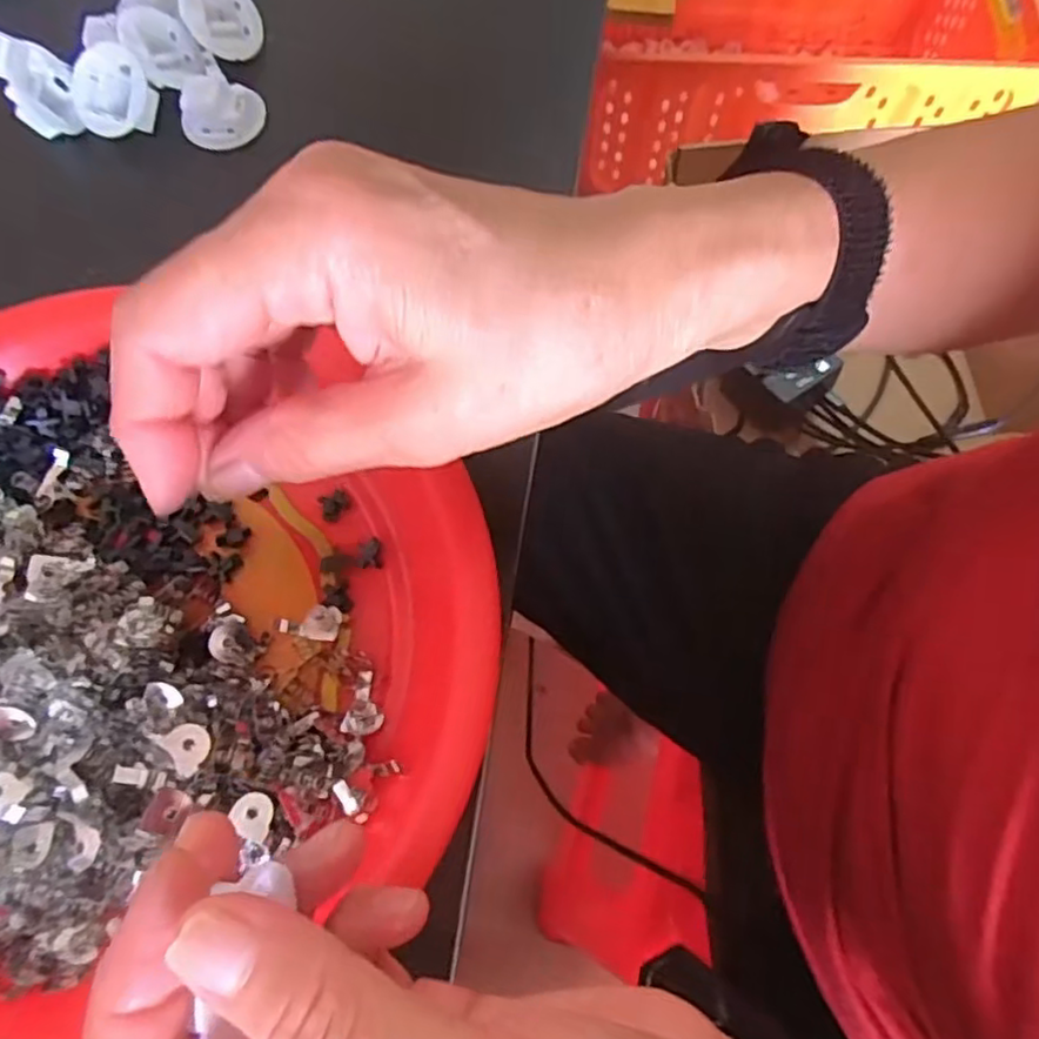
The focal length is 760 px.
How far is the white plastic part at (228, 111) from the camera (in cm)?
30.6
